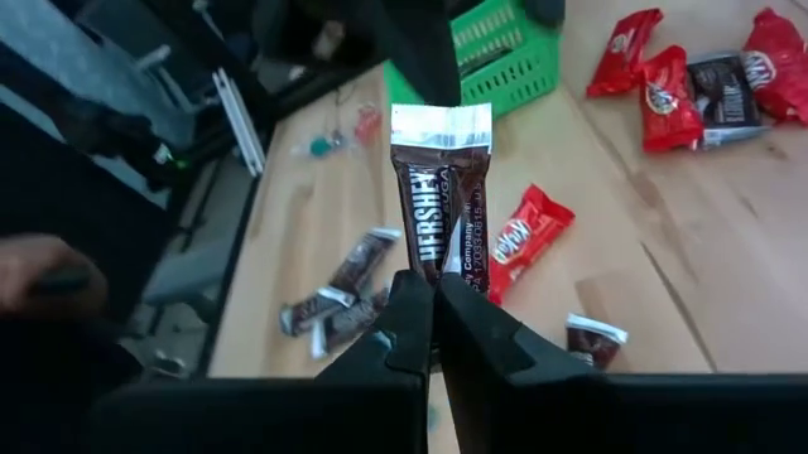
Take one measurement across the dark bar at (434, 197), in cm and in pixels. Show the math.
Physical size ≈ 2.4 cm
Edge pixels: (400, 197), (485, 197)
Apparent size = 485 - 400 = 85 px
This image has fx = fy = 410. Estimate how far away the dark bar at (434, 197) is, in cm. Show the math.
Distance from the camera = focal length * physical size / apparent size = 410 * 2.4 / 85 = 11.6 cm
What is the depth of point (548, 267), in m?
0.26
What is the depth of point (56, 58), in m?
2.15
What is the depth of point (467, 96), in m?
0.34
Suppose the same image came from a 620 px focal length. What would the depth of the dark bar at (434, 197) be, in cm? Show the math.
Distance from the camera = focal length * physical size / apparent size = 620 * 2.4 / 85 = 17.5 cm
